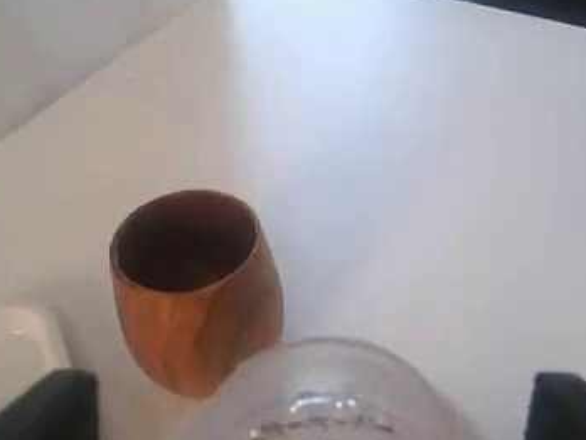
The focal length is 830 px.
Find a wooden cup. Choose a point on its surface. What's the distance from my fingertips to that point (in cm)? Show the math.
Where the fingertips would meet: at (309, 416), depth ≈ 12.0 cm
Wooden cup: at (221, 324), depth ≈ 35.4 cm
Ahead = object depth − fingertip depth = 35.4 − 12.0 = 23.4 cm
Right of the fingertips ≈ -3.5 cm
Down from the fingertips ≈ 2.3 cm
Total distance = √(ahead² + right² + down²) = √(23.4² + (-3.5)² + 2.3²) = 23.8 cm
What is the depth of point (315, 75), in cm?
60.1
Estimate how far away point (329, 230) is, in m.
0.476
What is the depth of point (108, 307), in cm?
44.8
